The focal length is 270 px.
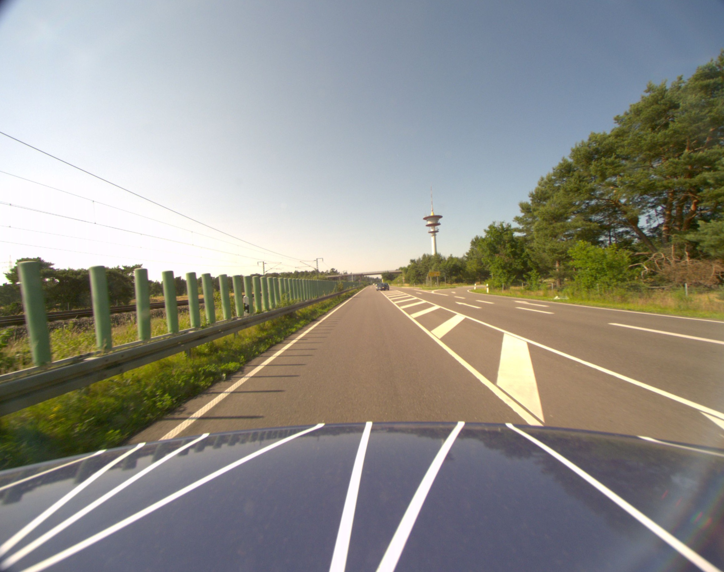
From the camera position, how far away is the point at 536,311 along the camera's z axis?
13522 millimetres

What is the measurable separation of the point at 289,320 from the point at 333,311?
5.17 meters

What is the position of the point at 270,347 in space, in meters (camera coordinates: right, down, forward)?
(-2.38, 1.61, 7.14)

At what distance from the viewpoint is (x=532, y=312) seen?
13154 mm

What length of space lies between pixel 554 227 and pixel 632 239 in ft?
30.4

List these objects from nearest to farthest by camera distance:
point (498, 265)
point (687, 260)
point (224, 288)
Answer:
point (224, 288)
point (687, 260)
point (498, 265)

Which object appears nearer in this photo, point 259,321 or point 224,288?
point 224,288

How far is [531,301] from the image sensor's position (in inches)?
765

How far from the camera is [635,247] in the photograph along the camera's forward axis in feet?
88.0

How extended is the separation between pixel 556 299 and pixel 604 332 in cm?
1331

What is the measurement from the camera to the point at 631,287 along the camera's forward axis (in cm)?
1571

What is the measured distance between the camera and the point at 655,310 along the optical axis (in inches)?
499

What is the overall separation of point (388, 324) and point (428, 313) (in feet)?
13.1

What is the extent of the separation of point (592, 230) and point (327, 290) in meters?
23.7

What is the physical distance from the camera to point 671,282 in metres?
19.8

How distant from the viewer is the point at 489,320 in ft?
36.1

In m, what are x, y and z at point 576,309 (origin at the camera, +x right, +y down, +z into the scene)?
(11.04, 1.22, 13.71)

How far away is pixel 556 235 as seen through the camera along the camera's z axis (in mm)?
26318

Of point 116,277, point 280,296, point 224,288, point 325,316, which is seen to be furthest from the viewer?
point 116,277

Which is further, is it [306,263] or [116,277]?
[306,263]

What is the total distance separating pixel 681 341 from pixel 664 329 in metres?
1.98

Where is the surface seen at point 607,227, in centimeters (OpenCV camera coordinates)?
(2422, -579, 2618)

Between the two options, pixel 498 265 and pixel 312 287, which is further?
pixel 498 265
